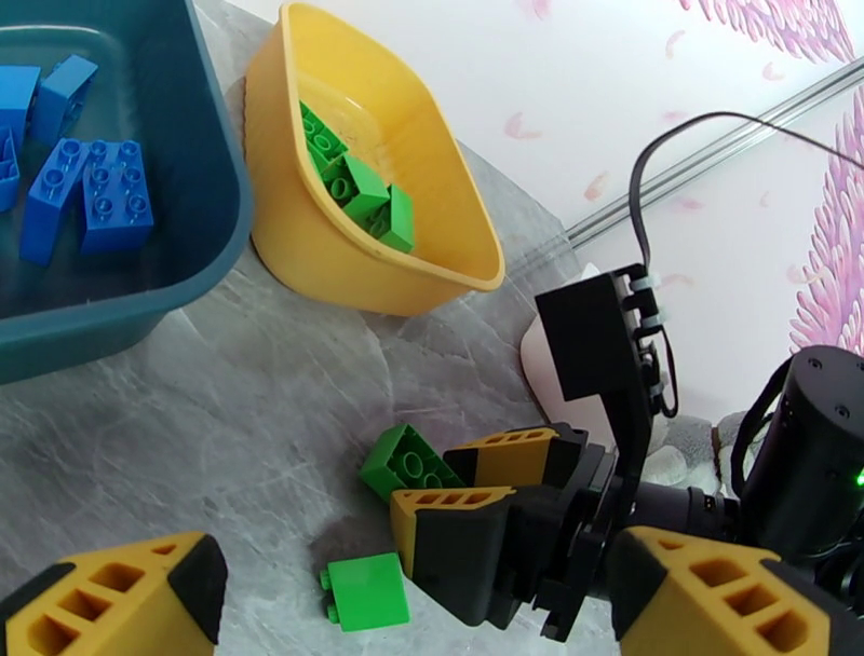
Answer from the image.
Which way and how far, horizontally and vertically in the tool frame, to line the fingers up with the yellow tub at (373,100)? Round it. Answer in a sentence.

The in-plane displacement from the gripper axis to the yellow tub at (373,100) amounts to 4 cm to the left and 10 cm up.

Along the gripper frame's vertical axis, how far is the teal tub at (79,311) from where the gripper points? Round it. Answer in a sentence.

The up/down offset of the teal tub at (79,311) from the tool axis, in the gripper's own frame, is 5 cm up.

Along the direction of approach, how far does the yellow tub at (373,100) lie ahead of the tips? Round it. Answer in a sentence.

Measured along the approach axis, the fingertips are short of the yellow tub at (373,100) by 36 cm.

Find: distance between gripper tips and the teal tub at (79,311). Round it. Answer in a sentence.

Measured from the fingertips, the teal tub at (79,311) is 10 cm away.

